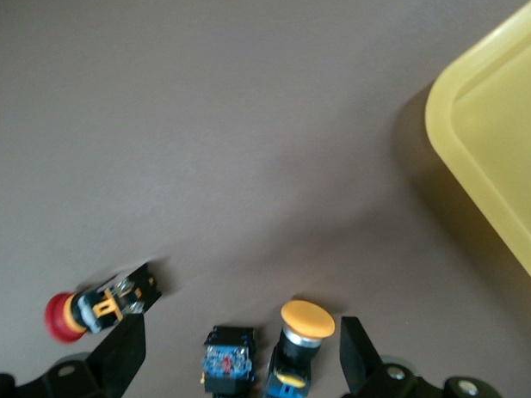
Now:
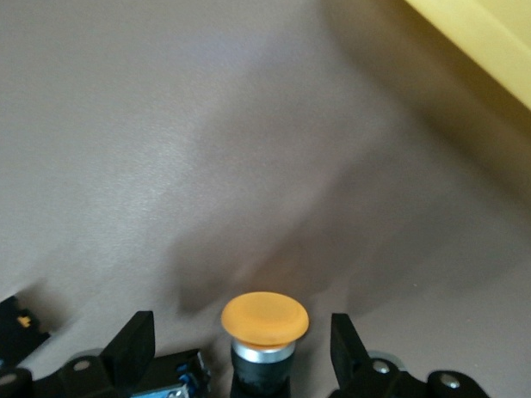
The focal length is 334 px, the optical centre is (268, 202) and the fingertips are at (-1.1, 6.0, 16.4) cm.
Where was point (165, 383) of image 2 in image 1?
[235, 343]
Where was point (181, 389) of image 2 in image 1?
[244, 349]
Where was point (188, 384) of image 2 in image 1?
[249, 347]
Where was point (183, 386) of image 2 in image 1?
[246, 347]
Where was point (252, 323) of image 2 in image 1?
[301, 320]
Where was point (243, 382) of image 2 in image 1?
[286, 355]
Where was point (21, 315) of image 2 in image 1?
[150, 277]
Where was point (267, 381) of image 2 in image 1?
[300, 357]
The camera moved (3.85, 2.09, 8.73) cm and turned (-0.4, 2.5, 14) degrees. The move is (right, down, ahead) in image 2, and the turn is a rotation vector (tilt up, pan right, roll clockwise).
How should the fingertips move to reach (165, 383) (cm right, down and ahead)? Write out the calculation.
In image 1: (235, 343)
Lens distortion: small
Without the rotation = (235, 343) rotated by (0.4, -2.5, -14) degrees = (255, 346)
Shift in x = 255 - 165 = 90 px
Pixels from centre = 255 - 268 = -13 px
Depth = (focal length * move right - pixels from centre * move ahead) / shift = (334 * 3.85 - (-13) * 8.73) / 90 = (1285.9 - (-113.49)) / 90 = 1399.39 / 90 = 15.5 cm
Right of the camera = (x - centre x) * depth / focal length = (165 - 268) * 15.5 / 334 = -4.8 cm
Down from the camera = (y - centre y) * depth / focal length = (383 - 202) * 15.5 / 334 = 8.4 cm
From the fingertips = (right, down, depth) - fingertips = (-4.8, 8.4, 15.5) - (-1.1, 6.0, 16.4) = (-3.7, 2.4, -0.9) cm
Would the fingertips close on that exact spot? no
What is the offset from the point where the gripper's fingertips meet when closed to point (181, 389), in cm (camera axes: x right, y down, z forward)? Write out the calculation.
In image 1: (244, 349)
Lens distortion: small
Without the rotation = (244, 349) rotated by (0.4, -2.5, -14) degrees = (266, 350)
Shift in x = 266 - 181 = 85 px
Pixels from centre = 266 - 268 = -2 px
Depth = (focal length * move right - pixels from centre * move ahead) / shift = (334 * 3.85 - (-2) * 8.73) / 85 = (1285.9 - (-17.46)) / 85 = 1303.36 / 85 = 15.3 cm
Right of the camera = (x - centre x) * depth / focal length = (181 - 268) * 15.3 / 334 = -4.0 cm
Down from the camera = (y - centre y) * depth / focal length = (389 - 202) * 15.3 / 334 = 8.6 cm
From the fingertips = (right, down, depth) - fingertips = (-4.0, 8.6, 15.3) - (-1.1, 6.0, 16.4) = (-2.9, 2.6, -1.1) cm
Would the fingertips close on that exact spot? no
